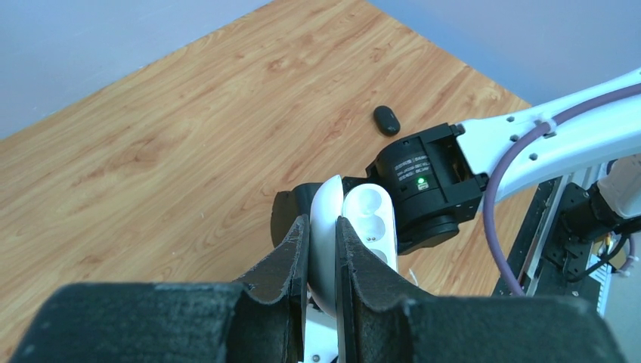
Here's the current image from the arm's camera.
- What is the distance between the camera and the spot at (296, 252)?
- Around 99 millimetres.
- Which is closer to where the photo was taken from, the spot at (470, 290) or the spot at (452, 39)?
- The spot at (470, 290).
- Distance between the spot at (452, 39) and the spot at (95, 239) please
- Around 847 millimetres.
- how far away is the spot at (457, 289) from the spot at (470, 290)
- Around 22 millimetres.
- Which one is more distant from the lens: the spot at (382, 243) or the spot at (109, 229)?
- The spot at (109, 229).
